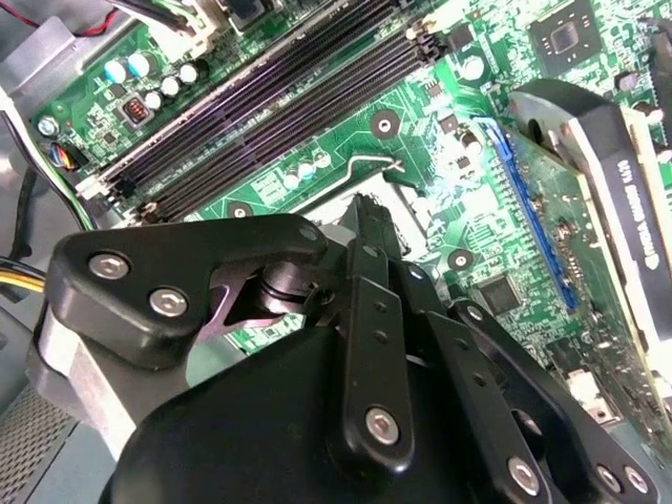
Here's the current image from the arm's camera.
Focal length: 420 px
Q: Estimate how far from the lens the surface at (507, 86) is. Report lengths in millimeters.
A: 160 millimeters
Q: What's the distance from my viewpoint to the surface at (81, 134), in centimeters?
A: 17.4 centimeters
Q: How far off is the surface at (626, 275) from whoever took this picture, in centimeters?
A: 11.8 centimeters
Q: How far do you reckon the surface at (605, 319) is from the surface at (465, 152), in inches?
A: 3.3 inches
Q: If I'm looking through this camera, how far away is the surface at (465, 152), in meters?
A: 0.174 meters
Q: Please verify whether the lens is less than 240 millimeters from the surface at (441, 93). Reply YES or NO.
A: YES
